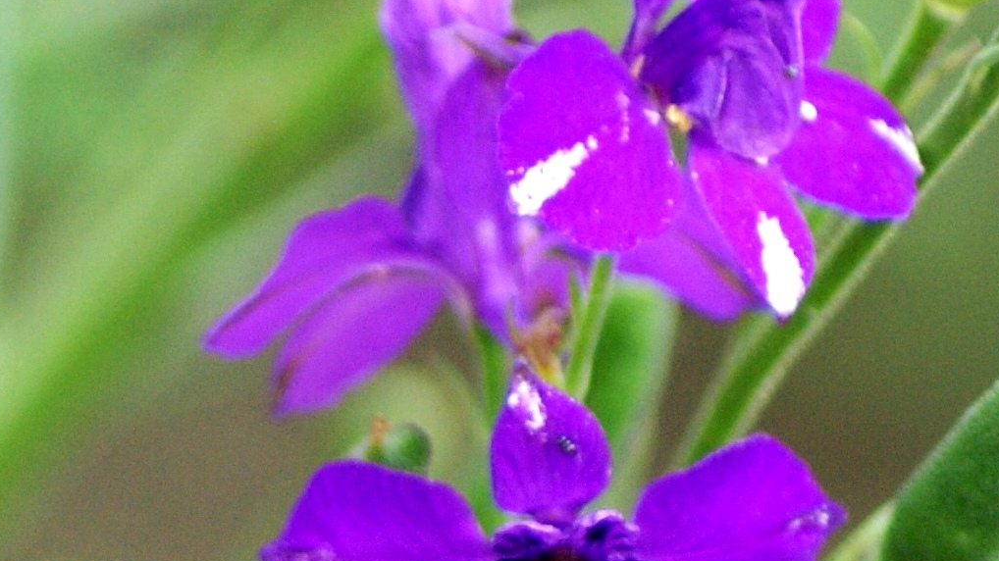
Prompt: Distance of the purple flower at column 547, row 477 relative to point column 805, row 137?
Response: 1.7 centimeters

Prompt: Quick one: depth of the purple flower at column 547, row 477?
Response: 14.1 centimeters

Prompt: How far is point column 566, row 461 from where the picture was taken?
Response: 13.9 centimeters

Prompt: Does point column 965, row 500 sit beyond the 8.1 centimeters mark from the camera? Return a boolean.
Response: True

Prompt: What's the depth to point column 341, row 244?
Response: 15.2 centimeters

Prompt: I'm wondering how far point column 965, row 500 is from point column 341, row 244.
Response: 3.0 centimeters

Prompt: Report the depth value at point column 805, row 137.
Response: 14.0 centimeters

